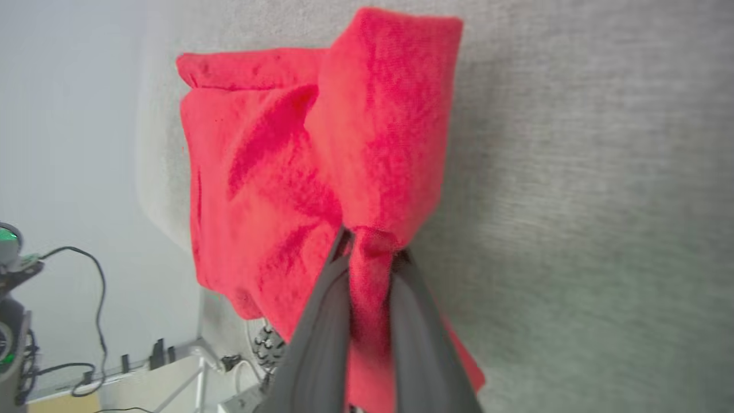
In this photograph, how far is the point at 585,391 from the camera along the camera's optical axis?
0.09 metres

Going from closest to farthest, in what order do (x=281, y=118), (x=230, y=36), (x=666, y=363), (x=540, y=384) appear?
(x=666, y=363) < (x=540, y=384) < (x=281, y=118) < (x=230, y=36)

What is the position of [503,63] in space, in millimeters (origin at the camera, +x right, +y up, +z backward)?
(48, 49, -98)

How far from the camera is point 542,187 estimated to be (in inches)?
3.69

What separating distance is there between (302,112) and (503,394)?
0.16 metres

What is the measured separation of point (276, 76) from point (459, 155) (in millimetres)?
120

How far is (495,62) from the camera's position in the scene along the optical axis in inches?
3.93

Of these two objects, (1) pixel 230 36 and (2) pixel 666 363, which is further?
(1) pixel 230 36

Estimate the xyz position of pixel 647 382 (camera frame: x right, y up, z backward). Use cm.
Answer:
(8.6, -5.5, -8.0)

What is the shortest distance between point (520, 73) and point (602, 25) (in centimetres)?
2.4

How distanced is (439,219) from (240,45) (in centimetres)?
22.0

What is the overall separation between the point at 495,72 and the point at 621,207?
0.06 meters

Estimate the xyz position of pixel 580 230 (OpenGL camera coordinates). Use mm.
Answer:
(68, -9, -88)

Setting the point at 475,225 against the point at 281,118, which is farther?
the point at 281,118

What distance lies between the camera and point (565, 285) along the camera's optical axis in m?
0.09

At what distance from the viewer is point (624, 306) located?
83mm

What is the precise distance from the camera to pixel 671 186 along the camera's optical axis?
0.07 meters

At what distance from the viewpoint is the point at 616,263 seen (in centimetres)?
8.3

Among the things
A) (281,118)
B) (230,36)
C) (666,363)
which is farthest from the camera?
(230,36)

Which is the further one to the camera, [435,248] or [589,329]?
[435,248]

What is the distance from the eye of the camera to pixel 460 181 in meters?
0.11

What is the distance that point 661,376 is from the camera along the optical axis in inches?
3.06

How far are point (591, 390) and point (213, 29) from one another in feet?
1.21
